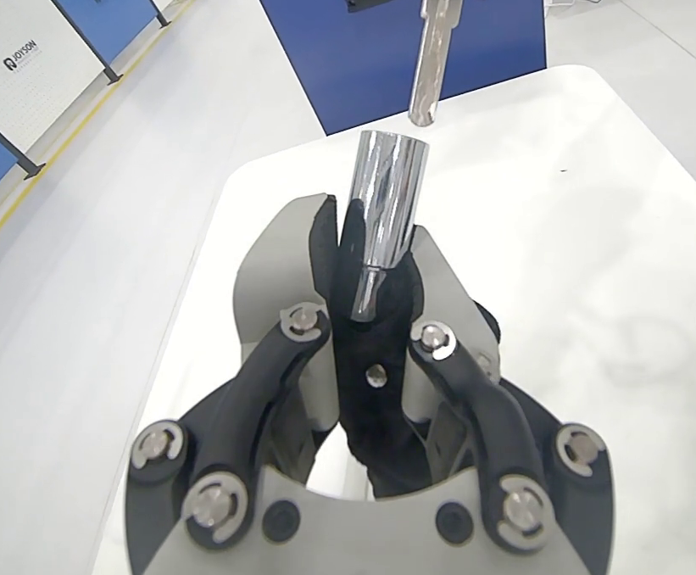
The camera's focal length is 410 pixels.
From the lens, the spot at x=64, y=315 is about 172.8 cm away.
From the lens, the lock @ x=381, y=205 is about 11.0 cm away.
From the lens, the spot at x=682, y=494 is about 24.6 cm away.
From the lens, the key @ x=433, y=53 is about 10.3 cm away.
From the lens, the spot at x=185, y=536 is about 6.2 cm away.
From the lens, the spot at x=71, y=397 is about 143.4 cm away.
